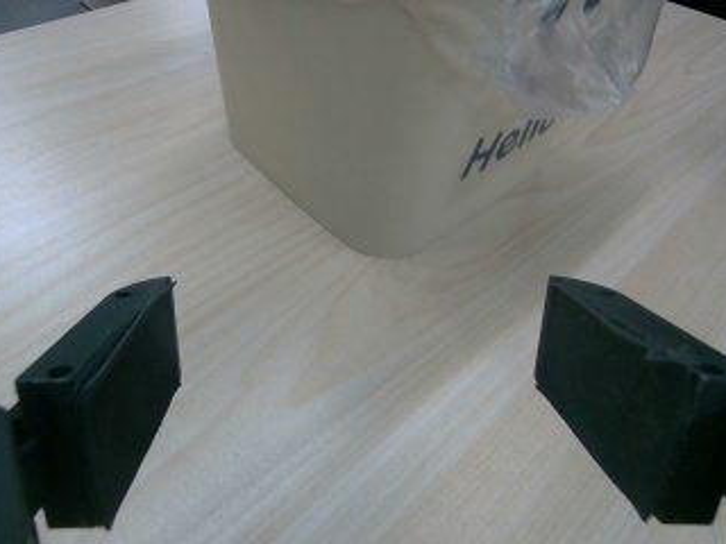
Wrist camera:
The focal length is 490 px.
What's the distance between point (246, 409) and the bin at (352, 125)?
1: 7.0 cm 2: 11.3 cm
2
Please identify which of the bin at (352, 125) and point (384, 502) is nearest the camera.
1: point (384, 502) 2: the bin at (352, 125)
1
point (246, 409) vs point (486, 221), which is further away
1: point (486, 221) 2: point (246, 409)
1
